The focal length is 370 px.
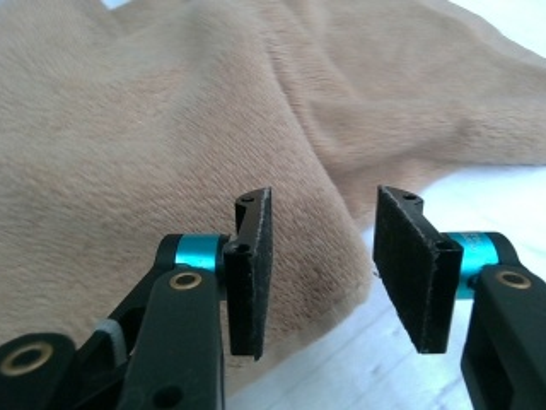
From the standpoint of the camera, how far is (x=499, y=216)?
188 mm

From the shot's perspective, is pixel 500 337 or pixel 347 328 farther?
pixel 347 328

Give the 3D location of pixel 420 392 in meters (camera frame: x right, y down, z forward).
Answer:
(0.061, 0.077, 0.151)

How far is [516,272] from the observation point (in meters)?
0.070

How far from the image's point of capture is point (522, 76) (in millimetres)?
231

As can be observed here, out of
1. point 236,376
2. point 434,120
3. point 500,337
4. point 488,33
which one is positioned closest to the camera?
point 500,337

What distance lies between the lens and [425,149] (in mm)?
196

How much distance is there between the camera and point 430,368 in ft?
0.509

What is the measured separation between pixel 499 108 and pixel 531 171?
4.0cm

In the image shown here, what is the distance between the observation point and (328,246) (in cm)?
15.8

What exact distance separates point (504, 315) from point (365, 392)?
111 millimetres

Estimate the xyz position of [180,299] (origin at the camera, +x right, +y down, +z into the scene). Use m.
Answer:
(-0.016, 0.017, 0.065)

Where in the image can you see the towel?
[98,171]

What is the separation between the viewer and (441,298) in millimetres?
77

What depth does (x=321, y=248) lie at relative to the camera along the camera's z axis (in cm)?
15.7

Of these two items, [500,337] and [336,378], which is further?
[336,378]

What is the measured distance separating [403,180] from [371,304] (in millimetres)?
72

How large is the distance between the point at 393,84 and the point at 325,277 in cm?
15.1
